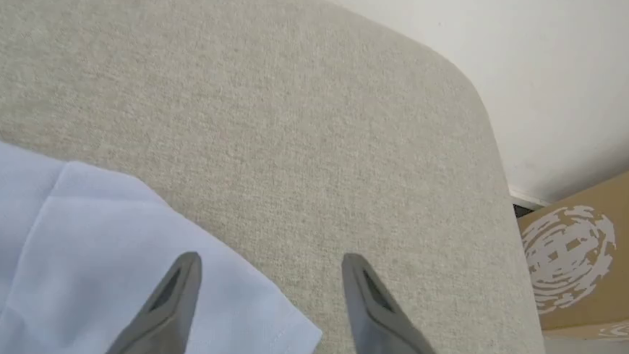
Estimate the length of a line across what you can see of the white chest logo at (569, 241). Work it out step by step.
Real size ~ 17.2 cm
Endpoints: (562, 208), (582, 298)
Size in pixels = sqrt((582 - 562)**2 + (298 - 208)**2) = 92 px
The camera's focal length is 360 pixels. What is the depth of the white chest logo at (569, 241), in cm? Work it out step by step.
Depth = focal length * real size / size in pixels = 360 * 17.2 / 92 = 67.3 cm
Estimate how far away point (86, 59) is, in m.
0.185
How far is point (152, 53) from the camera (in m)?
0.203
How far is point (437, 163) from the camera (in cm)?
26.7
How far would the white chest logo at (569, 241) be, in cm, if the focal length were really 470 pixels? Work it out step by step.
Depth = focal length * real size / size in pixels = 470 * 17.2 / 92 = 87.9 cm
